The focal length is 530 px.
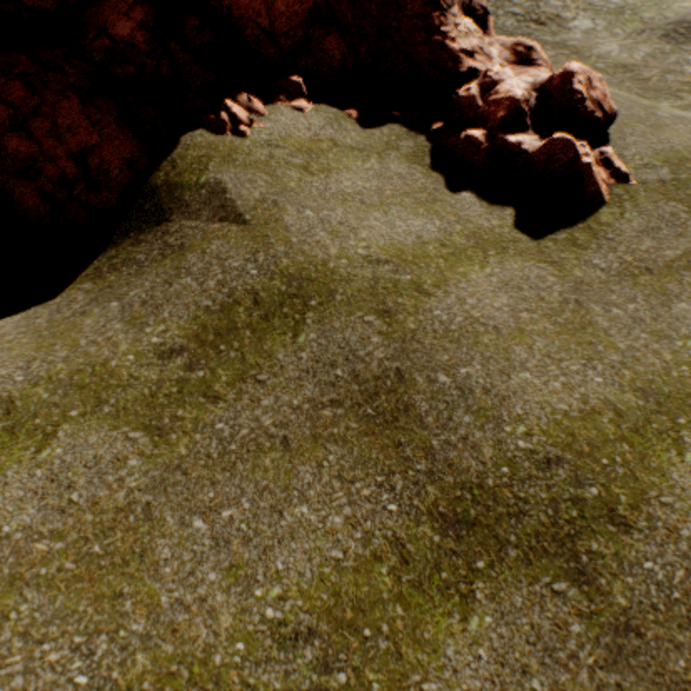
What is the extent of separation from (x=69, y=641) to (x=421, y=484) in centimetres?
344

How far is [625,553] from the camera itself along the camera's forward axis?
216 inches

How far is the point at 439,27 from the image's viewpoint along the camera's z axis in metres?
10.5

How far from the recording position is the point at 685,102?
22103mm

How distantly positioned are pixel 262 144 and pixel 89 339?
447 cm

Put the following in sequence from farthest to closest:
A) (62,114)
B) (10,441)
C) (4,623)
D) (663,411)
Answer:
(62,114) → (663,411) → (10,441) → (4,623)

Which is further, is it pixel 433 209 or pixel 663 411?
pixel 433 209

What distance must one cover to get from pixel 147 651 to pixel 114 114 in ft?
24.9

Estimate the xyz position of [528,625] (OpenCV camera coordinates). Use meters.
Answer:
(1.61, 2.46, 5.19)

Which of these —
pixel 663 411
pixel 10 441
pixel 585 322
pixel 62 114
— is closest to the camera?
pixel 10 441

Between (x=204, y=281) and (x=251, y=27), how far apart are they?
5968 mm

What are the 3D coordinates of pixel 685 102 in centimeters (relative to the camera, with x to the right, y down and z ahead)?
(1409, -1021, 2210)

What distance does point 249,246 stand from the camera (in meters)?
7.19

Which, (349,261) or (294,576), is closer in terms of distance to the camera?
(294,576)

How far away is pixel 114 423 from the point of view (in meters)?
5.77

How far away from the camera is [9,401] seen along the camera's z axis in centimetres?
581

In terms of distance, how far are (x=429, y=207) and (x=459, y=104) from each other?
8.51 ft

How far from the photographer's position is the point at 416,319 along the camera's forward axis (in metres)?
6.73

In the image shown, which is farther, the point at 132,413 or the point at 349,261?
the point at 349,261

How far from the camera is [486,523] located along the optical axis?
560 cm

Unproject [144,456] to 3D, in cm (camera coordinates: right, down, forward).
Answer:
(-211, 113, 560)

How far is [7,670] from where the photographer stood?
4.38 metres

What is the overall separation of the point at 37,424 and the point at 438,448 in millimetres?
4291
